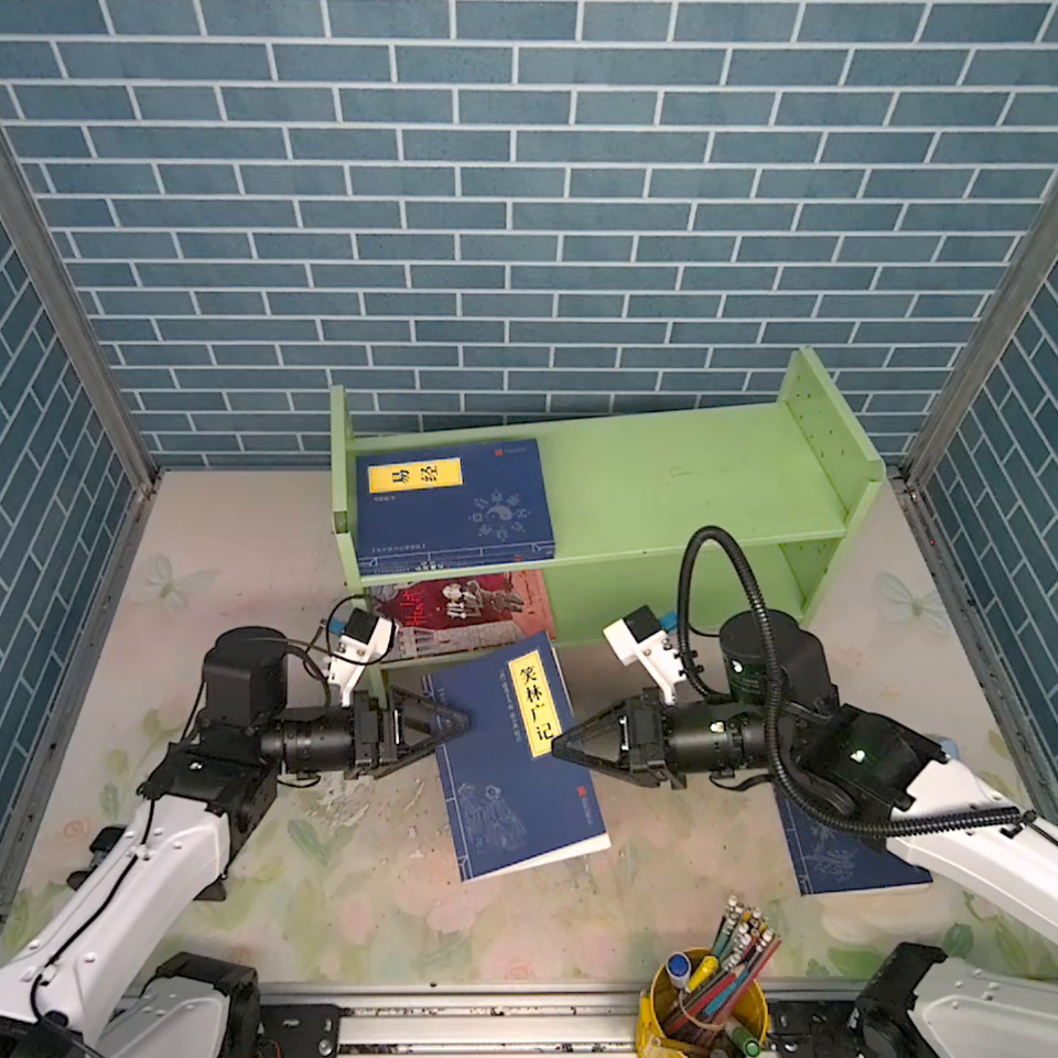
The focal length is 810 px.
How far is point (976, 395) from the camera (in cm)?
114.0
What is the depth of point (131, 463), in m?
1.250
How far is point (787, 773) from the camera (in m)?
0.569
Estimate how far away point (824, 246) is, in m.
1.000
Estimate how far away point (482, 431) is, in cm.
90.1
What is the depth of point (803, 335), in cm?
109.5
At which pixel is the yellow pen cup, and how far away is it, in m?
(702, 1017), 0.690 m
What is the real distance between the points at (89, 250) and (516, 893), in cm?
91.7
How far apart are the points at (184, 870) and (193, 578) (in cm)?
64.0
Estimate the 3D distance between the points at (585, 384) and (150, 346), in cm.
60.7
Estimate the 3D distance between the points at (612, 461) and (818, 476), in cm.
22.0
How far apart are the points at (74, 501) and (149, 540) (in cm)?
11.5
